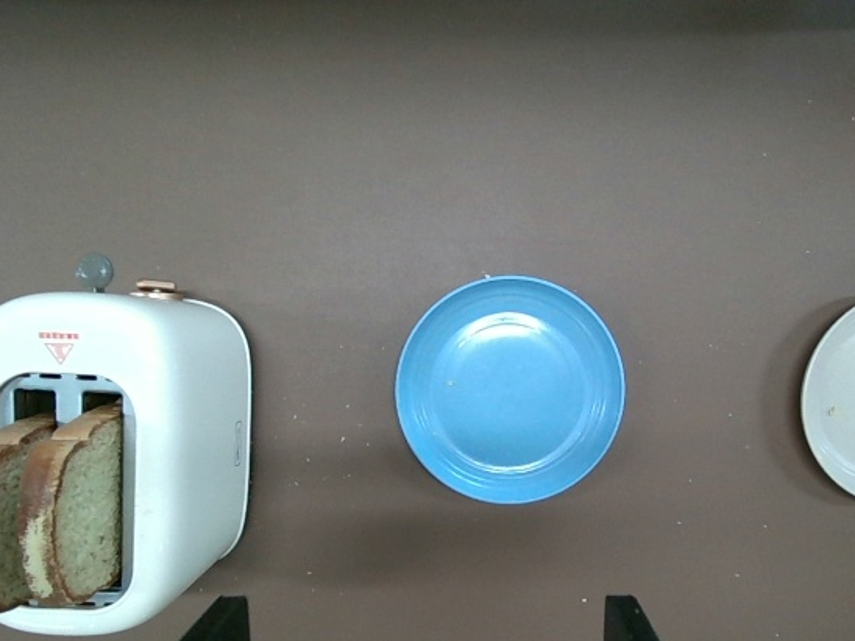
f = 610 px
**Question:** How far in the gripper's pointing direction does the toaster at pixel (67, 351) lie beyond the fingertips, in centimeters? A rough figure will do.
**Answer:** 21 centimeters

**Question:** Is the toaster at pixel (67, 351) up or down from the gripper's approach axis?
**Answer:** up

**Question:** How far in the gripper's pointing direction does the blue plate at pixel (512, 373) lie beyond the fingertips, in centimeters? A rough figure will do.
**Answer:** 38 centimeters

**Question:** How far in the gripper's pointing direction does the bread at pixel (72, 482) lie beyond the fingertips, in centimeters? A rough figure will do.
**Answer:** 17 centimeters

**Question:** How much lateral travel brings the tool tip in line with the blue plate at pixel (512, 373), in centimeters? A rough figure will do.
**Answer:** 5 centimeters right

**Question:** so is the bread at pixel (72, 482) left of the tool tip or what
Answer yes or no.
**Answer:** yes

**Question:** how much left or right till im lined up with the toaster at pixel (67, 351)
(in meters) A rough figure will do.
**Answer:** 0.24 meters left

